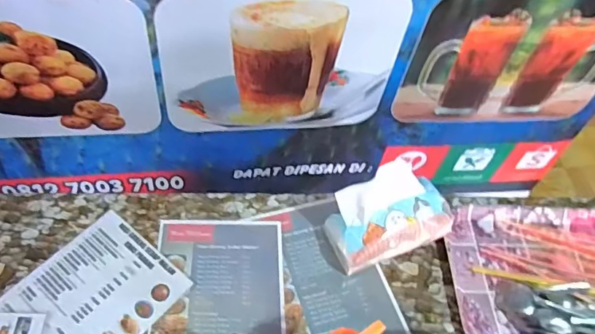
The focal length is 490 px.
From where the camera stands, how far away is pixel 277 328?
0.772m

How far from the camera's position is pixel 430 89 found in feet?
4.308

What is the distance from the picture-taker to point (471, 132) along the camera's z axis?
4.848ft

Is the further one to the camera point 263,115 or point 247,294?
point 263,115

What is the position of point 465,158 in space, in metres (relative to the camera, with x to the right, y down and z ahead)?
(0.523, -0.024, 1.588)

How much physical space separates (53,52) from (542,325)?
1.073 m

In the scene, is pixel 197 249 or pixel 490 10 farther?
pixel 490 10

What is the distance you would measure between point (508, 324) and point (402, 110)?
690 mm

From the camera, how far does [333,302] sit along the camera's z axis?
81.2 cm

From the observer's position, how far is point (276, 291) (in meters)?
0.807

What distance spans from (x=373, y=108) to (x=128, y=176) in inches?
28.97

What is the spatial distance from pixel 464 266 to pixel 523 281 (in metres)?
0.095

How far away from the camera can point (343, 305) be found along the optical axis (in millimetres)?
811

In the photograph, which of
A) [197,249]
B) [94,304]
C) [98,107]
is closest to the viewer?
[94,304]

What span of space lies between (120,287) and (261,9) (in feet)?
2.062

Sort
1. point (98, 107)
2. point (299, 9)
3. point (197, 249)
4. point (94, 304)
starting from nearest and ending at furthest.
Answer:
point (94, 304) → point (197, 249) → point (299, 9) → point (98, 107)

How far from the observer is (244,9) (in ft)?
3.397

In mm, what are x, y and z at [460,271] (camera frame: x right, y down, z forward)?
(278, 181, 861)

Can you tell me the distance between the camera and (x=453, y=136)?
147.9cm

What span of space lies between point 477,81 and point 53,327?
1129 mm

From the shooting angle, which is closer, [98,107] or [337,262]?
[337,262]

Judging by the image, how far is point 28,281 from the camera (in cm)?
76.1

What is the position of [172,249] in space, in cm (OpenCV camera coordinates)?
(-21.8, 14.4, 83.1)
